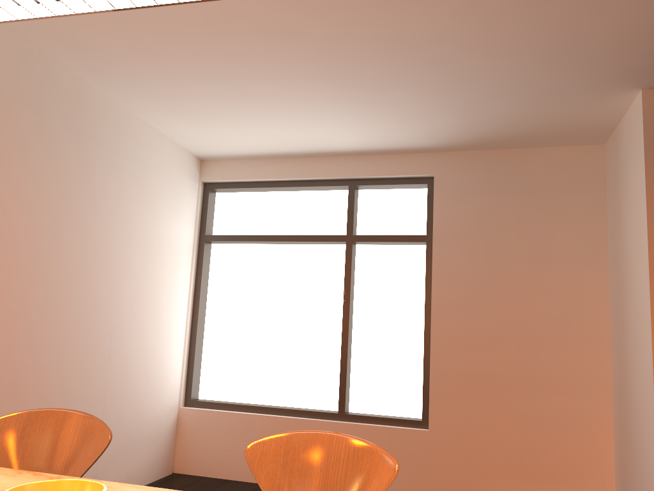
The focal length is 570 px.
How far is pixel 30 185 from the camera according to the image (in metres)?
3.50

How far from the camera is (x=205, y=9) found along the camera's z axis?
9.94ft

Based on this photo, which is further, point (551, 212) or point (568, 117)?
point (551, 212)

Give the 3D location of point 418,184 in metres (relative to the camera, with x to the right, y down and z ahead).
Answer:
(0.83, -0.56, 5.17)

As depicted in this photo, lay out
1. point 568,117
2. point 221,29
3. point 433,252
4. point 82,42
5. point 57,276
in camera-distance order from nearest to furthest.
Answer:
point 221,29, point 82,42, point 57,276, point 568,117, point 433,252

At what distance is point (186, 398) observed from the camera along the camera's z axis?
5407mm

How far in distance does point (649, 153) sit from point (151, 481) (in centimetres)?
459

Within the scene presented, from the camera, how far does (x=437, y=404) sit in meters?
4.72

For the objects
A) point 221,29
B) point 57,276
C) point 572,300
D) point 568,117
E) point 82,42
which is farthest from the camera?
point 572,300

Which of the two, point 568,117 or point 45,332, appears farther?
point 568,117

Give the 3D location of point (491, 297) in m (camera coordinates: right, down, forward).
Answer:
(1.38, 0.44, 4.75)

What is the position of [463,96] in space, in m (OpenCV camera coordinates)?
(0.95, -1.03, 3.92)

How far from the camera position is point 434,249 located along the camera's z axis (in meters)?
4.95

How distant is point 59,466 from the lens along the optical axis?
64.4 inches

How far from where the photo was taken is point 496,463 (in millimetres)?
4518

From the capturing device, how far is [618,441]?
417 centimetres

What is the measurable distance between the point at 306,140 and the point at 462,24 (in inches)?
84.8

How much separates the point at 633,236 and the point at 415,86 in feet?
5.88

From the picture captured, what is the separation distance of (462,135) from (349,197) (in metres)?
1.20

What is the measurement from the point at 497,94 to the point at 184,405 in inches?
154

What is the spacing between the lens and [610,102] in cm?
390

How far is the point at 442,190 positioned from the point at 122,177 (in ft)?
8.81

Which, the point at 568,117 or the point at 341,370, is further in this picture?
the point at 341,370
